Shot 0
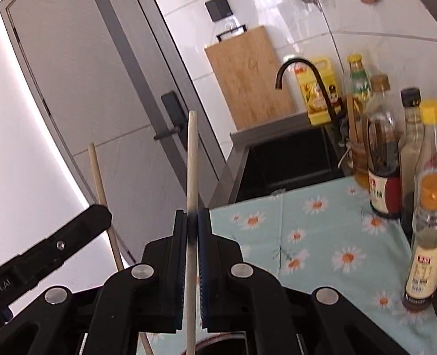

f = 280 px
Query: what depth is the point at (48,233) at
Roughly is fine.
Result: 1.31 metres
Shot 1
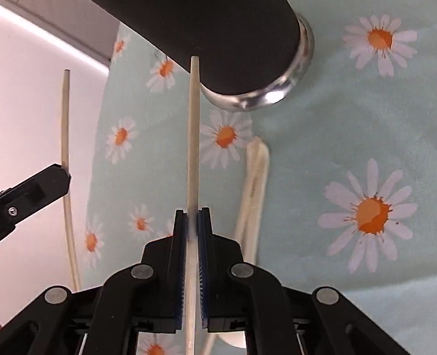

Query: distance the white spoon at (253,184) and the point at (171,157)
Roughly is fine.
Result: 0.09 metres
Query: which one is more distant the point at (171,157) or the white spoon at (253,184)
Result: the point at (171,157)
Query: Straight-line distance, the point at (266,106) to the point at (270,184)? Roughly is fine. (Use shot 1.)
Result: 0.06 metres
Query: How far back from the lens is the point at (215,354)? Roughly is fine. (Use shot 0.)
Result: 0.22 metres
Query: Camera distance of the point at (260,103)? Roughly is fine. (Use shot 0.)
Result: 1.04 metres
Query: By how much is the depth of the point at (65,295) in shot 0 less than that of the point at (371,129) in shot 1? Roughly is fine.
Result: 0.10 metres
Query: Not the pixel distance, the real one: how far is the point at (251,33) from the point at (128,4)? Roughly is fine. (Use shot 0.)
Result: 0.55 metres
